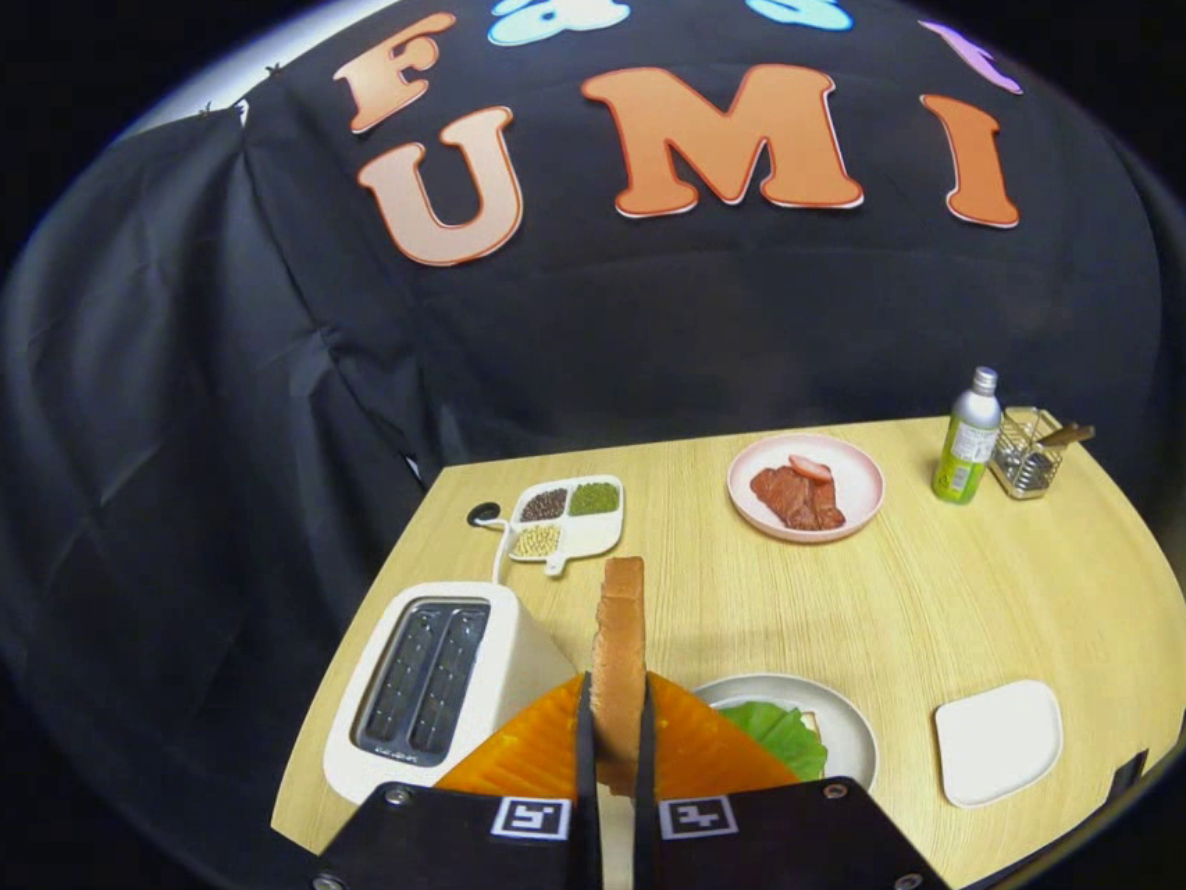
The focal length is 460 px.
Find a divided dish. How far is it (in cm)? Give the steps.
Location: (567, 522)
Endpoints: (512, 525), (622, 525)
Size in the image = 622 - 512 = 110 px
Physical size: about 14.5 cm
Depth = focal length * physical size / size in the image = 460 * 14.5 / 110 = 60.6 cm
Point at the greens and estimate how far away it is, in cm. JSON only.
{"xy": [784, 734], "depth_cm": 28.1}
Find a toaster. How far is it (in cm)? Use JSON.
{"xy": [433, 683], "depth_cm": 24.5}
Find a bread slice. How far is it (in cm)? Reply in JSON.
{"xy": [620, 655], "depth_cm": 12.7}
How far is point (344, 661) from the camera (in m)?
0.43
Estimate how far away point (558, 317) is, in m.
0.71
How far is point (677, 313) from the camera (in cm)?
65.7
